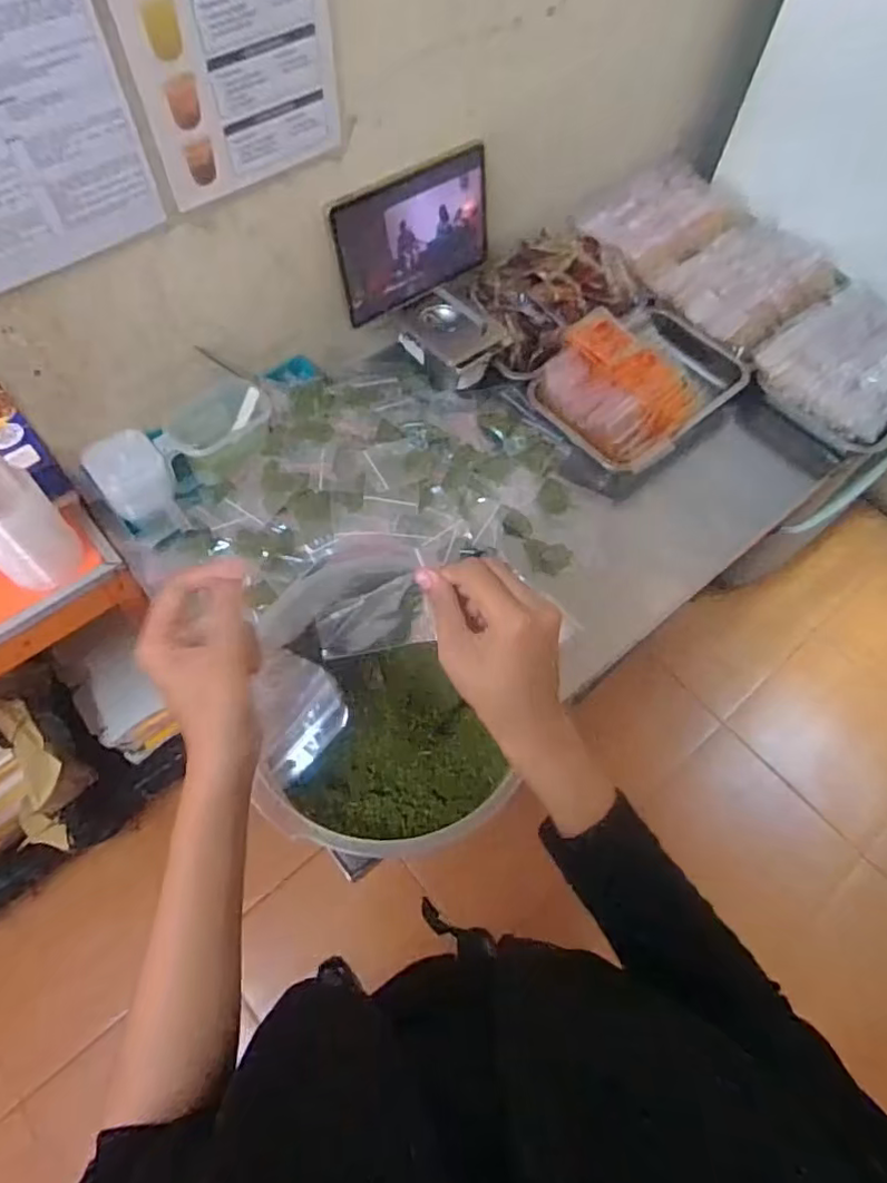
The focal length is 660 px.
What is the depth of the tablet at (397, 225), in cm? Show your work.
Edge pixels: (483, 145), (354, 327)
True size ≈ 30.7 cm
Size in the image = √((483 − 354)² + (327 − 145)²) = 223 px
Distance from the camera = focal length × true size / size in the image = 660 × 30.7 / 223 = 90.9 cm
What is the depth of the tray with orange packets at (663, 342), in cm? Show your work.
Edge pixels: (686, 324), (580, 450)
True size ≈ 24.5 cm
Size in the image = √((686 − 580)² + (450 − 324)²) = 165 px
Distance from the camera = focal length × true size / size in the image = 660 × 24.5 / 165 = 98.0 cm
